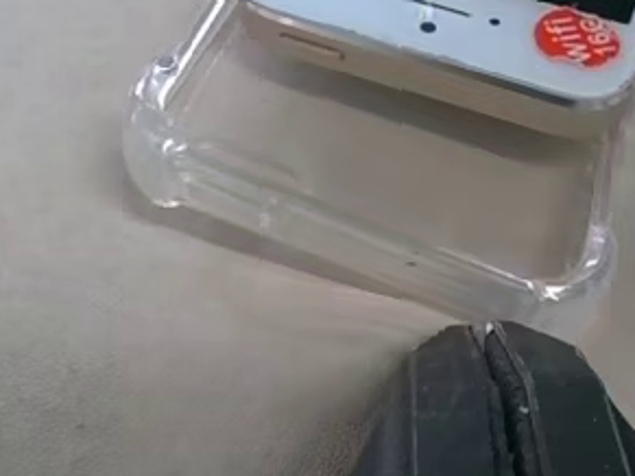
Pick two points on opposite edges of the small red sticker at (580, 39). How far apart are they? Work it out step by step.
Actual size ≈ 1.0 cm
Edges: (538, 25), (619, 52)
Size in pixels = √((619 - 538)² + (52 - 25)²) = 85 px
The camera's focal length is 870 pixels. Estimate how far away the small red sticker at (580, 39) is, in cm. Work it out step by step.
Distance = focal length · actual size / size in pixels = 870 · 1.0 / 85 = 10.2 cm
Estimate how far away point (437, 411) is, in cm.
7.8
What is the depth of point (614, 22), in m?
0.107
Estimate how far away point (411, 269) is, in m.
0.105
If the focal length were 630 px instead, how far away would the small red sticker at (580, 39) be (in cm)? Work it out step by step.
Distance = focal length · actual size / size in pixels = 630 · 1.0 / 85 = 7.4 cm
